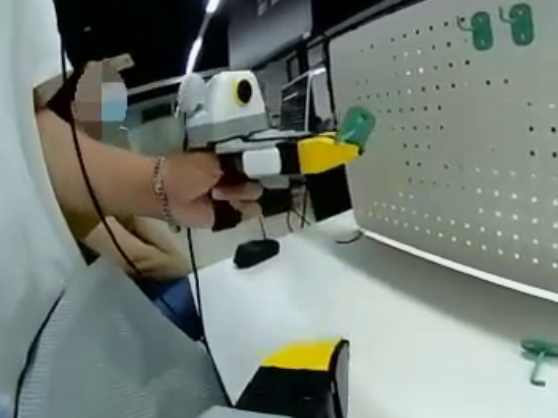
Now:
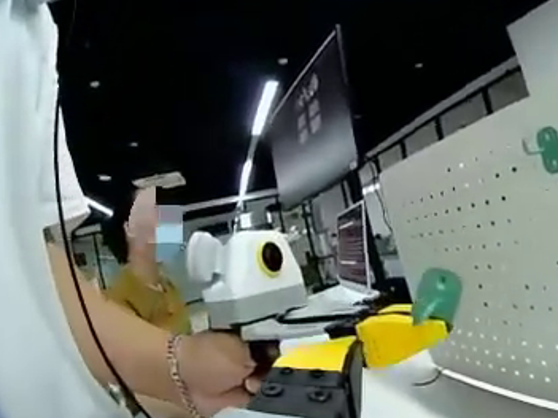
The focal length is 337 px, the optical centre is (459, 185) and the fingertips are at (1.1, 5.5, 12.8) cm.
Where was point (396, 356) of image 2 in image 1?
[320, 166]
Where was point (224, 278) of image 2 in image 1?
[206, 108]
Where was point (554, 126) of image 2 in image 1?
[487, 11]
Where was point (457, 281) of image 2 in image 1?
[372, 118]
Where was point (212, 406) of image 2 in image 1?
[185, 213]
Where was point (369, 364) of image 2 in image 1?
[302, 168]
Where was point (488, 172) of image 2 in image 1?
[426, 44]
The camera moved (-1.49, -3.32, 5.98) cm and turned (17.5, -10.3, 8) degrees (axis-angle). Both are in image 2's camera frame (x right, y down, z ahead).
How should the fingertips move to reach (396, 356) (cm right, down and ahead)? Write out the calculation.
In image 1: (320, 166)
Lens distortion: too large to triangulate
Depth by eye: about 16.4 cm
Right of the camera: about -3.4 cm
Down from the camera: about 9.4 cm
From the fingertips = (right, down, depth) - fingertips = (-3.4, 9.4, 16.4) - (1.1, 5.5, 12.8) = (-4.5, 3.9, 3.6) cm
Between the fingers? no
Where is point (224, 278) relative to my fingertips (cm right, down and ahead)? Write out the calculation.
In image 1: (206, 108)
Lens distortion: too large to triangulate
Depth by eye: about 18.4 cm
Right of the camera: about -16.1 cm
Down from the camera: about 6.5 cm
From the fingertips = (right, down, depth) - fingertips = (-16.1, 6.5, 18.4) - (1.1, 5.5, 12.8) = (-17.2, 1.0, 5.6) cm
Between the fingers? no
